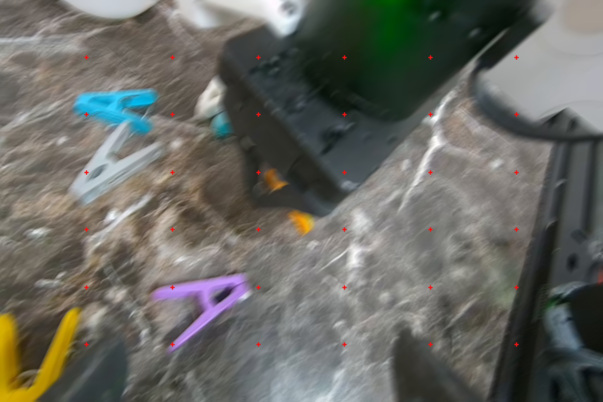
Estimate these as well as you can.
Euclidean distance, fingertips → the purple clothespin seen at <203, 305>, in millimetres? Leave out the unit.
67
